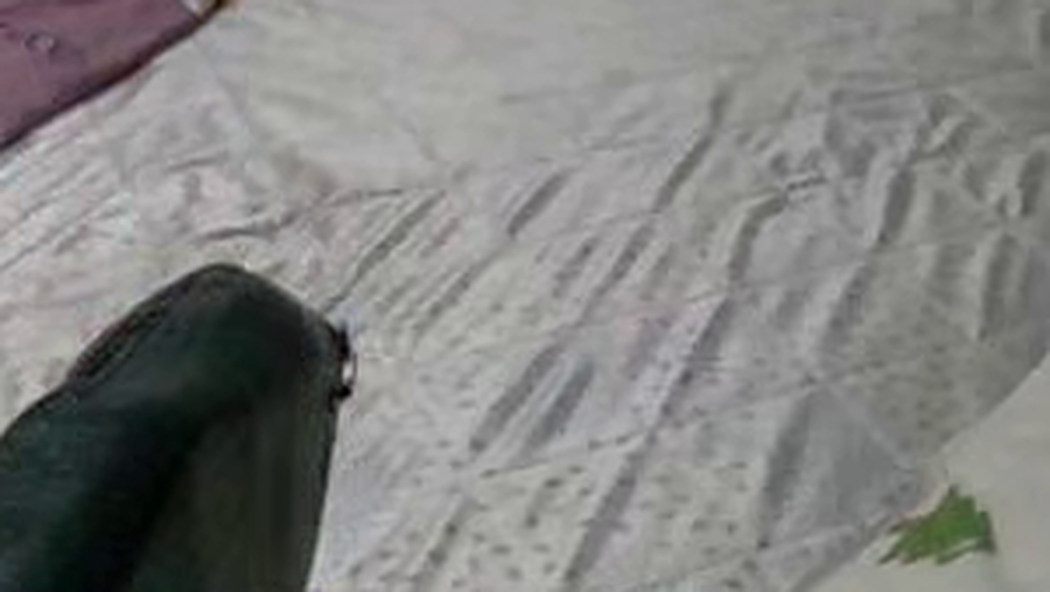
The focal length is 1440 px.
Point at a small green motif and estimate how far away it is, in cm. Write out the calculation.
Location: (953, 530)
Edge pixels: (892, 540), (987, 516)
Span in pixels = √((987 − 892)² + (540 − 516)²) = 98 px
True span ≈ 3.5 cm
Depth = focal length × true span / span in pixels = 1440 × 3.5 / 98 = 51.4 cm
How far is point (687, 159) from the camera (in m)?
0.993
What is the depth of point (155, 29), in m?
1.153
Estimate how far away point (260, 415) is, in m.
0.086
